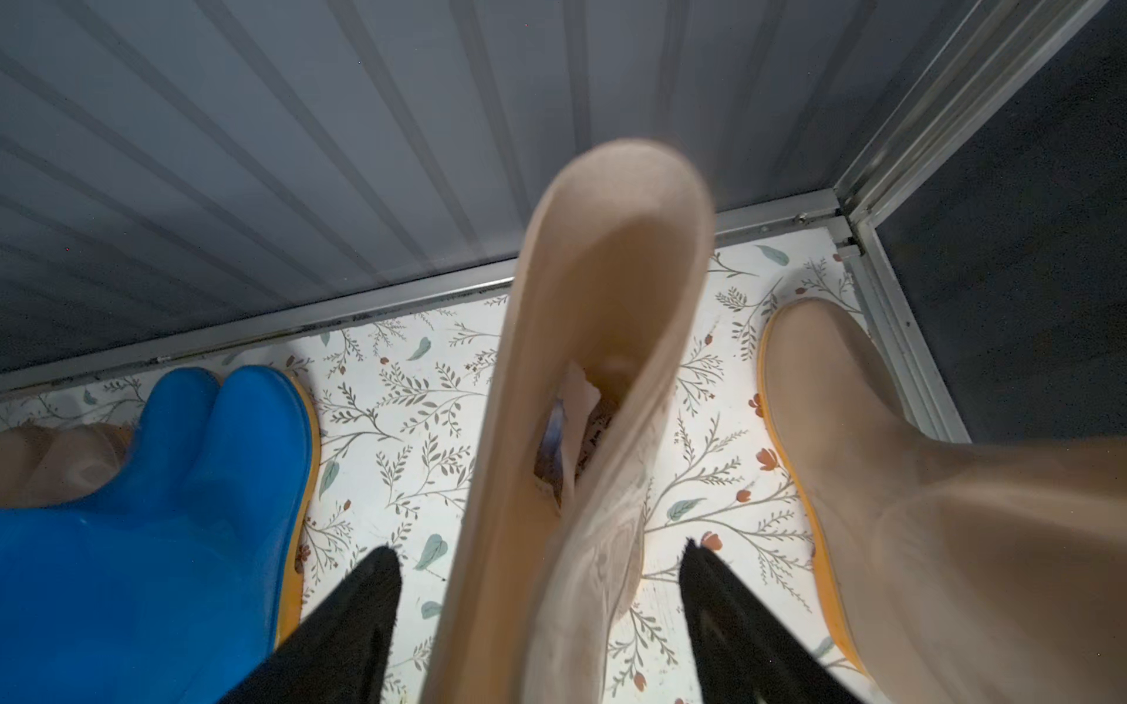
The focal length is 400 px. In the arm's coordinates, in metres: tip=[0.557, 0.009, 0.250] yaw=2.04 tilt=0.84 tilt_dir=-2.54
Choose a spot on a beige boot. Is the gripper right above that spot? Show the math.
Beige boot: pixel (972, 541)
Spot straight below the gripper: (593, 529)
Error right in the image ≈ 0.165 m
Error up in the image ≈ 0.003 m
Image right, in the arm's axes = (cos(yaw), sin(yaw)) = (cos(2.04), sin(2.04)) = (-0.452, 0.892)
Image up, in the arm's axes = (-sin(yaw), cos(yaw)) = (-0.892, -0.452)
Move = error right · image right + error up · image up = 0.165 · (-0.452, 0.892) + 0.003 · (-0.892, -0.452) = (-0.077, 0.146) m
Goal = tip + move = (0.557, 0.009) + (-0.077, 0.146) = (0.480, 0.155) m
Distance to move = √((-0.077)² + 0.146²) = 0.165 m
Lined up (within 0.02 m)? 0.165 ≥ 0.02, so no
